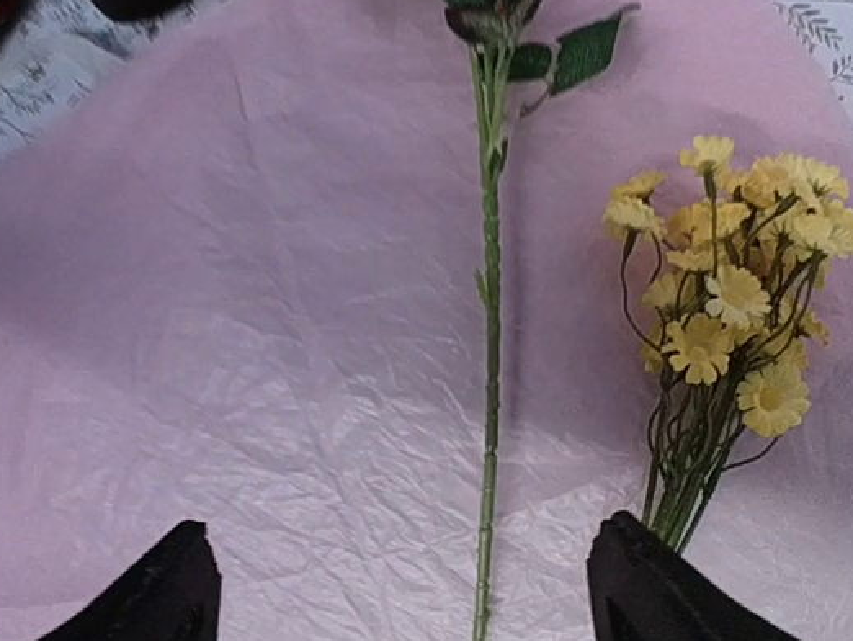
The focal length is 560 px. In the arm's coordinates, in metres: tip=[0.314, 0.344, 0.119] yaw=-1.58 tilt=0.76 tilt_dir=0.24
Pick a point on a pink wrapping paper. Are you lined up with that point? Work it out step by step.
Pink wrapping paper: pixel (209, 316)
Spot straight below the gripper: (469, 486)
Gap right in the picture ≈ -0.111 m
Gap up in the picture ≈ 0.070 m
Picture right, in the arm's axes = (cos(yaw), sin(yaw)) = (cos(-1.58), sin(-1.58)) = (-0.009, -1.000)
Picture up, in the arm's axes = (-sin(yaw), cos(yaw)) = (1.000, -0.009)
Move = gap right · picture right + gap up · picture up = -0.111 · (-0.009, -1.000) + 0.070 · (1.000, -0.009) = (0.071, 0.110) m
New position = tip + move = (0.314, 0.344) + (0.071, 0.110) = (0.385, 0.454) m
Distance to move = √(0.071² + 0.110²) = 0.131 m
Lined up (within 0.02 m)? 0.131 ≥ 0.02, so no
